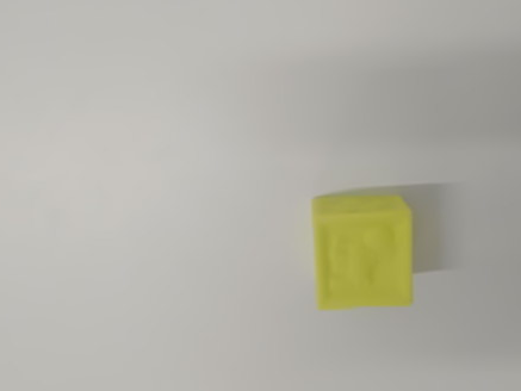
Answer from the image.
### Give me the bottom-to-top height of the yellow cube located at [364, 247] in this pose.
5.3 centimeters

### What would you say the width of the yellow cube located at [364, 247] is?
5.2 centimeters

